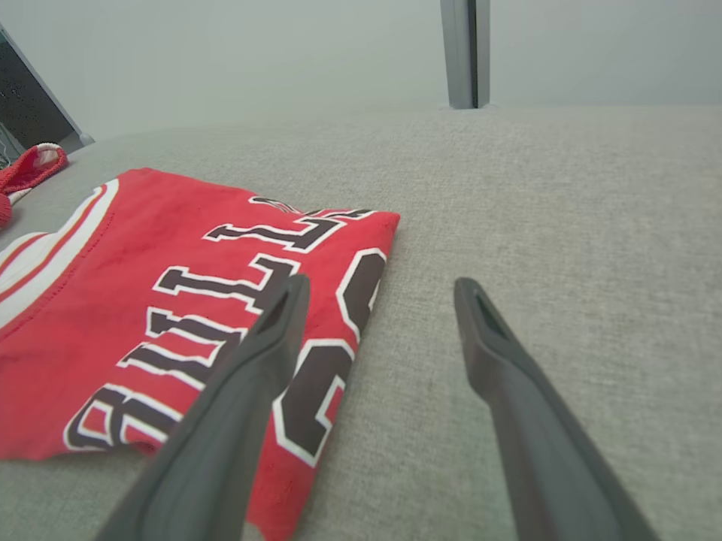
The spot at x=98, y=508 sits 13.8 centimeters from the camera.
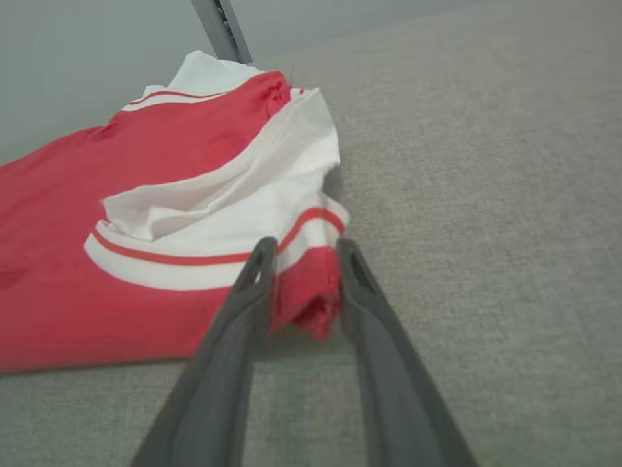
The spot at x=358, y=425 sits 10.1 centimeters from the camera.
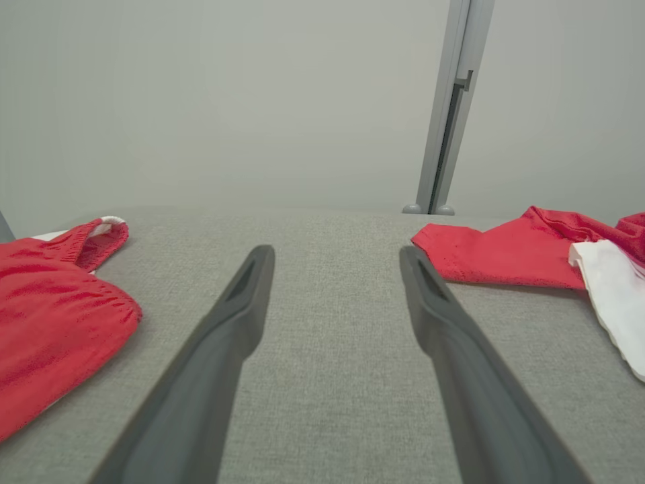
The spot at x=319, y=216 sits 39.4 centimeters from the camera.
